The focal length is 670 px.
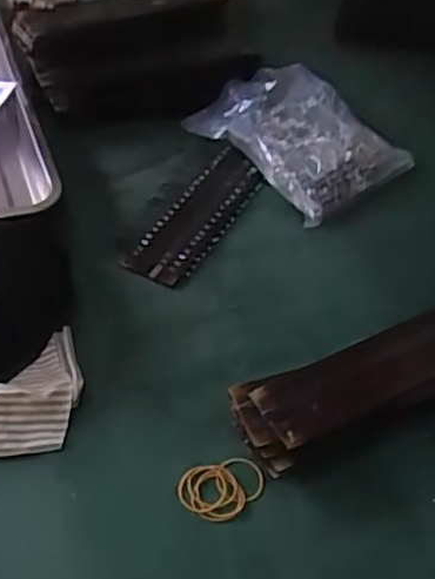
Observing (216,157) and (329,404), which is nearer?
(329,404)

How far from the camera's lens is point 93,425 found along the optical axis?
1.970 feet

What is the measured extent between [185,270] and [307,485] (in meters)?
0.28

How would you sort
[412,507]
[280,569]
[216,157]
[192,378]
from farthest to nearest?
[216,157], [192,378], [412,507], [280,569]

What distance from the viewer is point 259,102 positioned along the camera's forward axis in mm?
926

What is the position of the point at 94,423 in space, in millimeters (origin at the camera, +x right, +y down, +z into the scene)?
(-113, 124, 602)

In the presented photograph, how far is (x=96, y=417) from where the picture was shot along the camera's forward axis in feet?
1.99

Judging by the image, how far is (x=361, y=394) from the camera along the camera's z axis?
22.98 inches

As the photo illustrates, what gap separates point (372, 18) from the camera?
992 mm

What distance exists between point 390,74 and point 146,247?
455 millimetres

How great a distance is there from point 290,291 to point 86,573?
1.247 ft

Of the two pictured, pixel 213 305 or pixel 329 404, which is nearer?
pixel 329 404

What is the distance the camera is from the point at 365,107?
3.400 ft

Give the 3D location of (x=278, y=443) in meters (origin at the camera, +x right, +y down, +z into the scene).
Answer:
(0.051, 0.130, 0.553)

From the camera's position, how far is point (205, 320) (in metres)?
0.71

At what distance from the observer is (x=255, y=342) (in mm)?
695

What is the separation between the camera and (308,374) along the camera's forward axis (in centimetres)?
59.8

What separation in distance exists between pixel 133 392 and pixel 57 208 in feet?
0.79

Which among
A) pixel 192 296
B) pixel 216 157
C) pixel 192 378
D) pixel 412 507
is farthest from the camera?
pixel 216 157

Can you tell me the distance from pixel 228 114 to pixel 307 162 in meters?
0.13

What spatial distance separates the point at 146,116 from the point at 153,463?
500mm

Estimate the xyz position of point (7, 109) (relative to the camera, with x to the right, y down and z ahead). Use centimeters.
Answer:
(-25.7, -20.8, 88.3)
